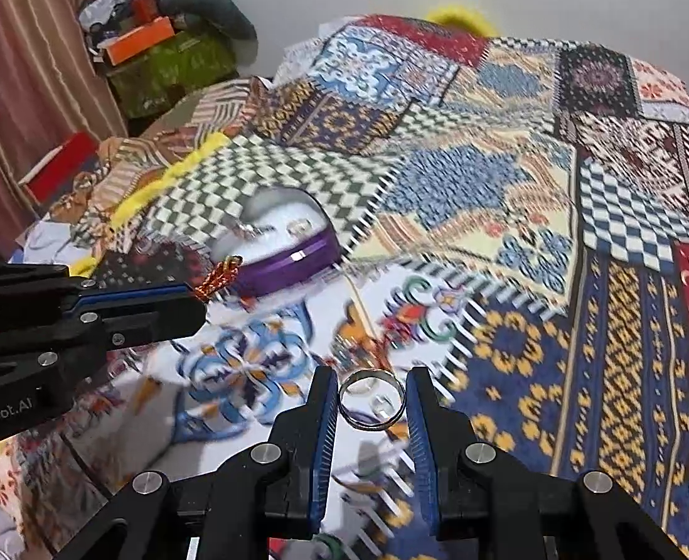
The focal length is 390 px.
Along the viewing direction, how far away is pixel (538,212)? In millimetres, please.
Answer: 256 mm
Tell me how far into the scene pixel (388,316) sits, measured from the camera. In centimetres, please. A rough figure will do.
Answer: 22 cm
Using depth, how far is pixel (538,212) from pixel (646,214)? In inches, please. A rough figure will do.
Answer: 5 in
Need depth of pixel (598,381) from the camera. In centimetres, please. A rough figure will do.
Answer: 18 cm
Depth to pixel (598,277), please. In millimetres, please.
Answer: 226 mm
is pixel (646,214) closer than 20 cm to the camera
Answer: No
